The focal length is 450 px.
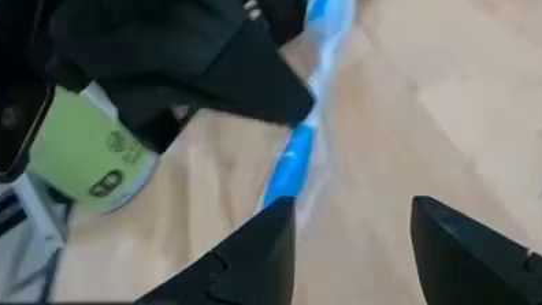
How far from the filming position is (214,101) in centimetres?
16.4

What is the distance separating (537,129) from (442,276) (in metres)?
0.239

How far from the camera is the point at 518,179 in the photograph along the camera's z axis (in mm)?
260

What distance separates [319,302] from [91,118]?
0.314 meters

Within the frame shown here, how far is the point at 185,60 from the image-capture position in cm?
14.6

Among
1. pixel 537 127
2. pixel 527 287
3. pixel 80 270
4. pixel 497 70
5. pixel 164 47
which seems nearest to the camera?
pixel 527 287

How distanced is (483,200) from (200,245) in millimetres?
239

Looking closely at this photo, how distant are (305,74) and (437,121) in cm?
17.7

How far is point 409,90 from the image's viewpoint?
0.363 metres

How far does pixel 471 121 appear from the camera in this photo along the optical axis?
0.308 m

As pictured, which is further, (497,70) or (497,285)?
(497,70)

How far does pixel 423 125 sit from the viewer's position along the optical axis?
0.332 metres

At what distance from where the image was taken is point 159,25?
0.494ft

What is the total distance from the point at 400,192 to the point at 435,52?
143mm

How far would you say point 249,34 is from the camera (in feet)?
0.496

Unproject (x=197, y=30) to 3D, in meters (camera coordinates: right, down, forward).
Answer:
(-0.024, -0.041, 0.151)

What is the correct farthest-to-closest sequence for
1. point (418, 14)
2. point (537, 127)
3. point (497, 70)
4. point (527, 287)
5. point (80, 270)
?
point (80, 270) → point (418, 14) → point (497, 70) → point (537, 127) → point (527, 287)

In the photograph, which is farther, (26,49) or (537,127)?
(537,127)

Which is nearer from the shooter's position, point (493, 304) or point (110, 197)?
point (493, 304)

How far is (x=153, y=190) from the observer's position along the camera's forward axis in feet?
1.636

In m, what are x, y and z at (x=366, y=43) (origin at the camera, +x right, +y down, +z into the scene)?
(0.097, -0.112, 0.441)

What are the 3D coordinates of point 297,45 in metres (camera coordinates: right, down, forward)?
(0.032, -0.125, 0.514)
